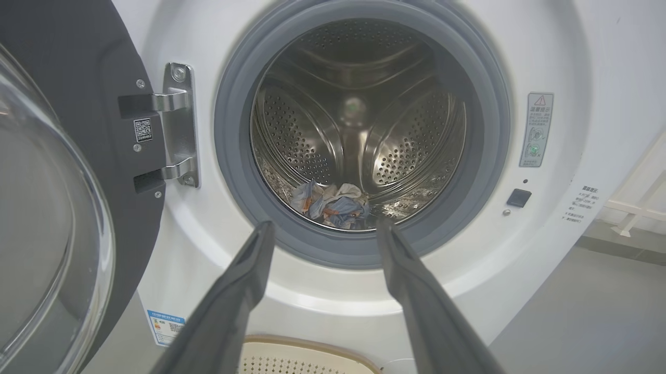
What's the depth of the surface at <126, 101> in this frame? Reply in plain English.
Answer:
0.201 m from the camera.
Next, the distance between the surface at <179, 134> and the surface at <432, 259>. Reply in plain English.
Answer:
Roughly 0.343 m.
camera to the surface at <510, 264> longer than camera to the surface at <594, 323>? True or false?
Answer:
false
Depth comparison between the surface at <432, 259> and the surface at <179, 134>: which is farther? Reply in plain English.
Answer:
The surface at <432, 259>.
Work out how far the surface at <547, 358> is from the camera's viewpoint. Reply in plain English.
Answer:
It's about 0.625 m away.
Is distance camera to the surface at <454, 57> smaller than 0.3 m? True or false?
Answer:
true
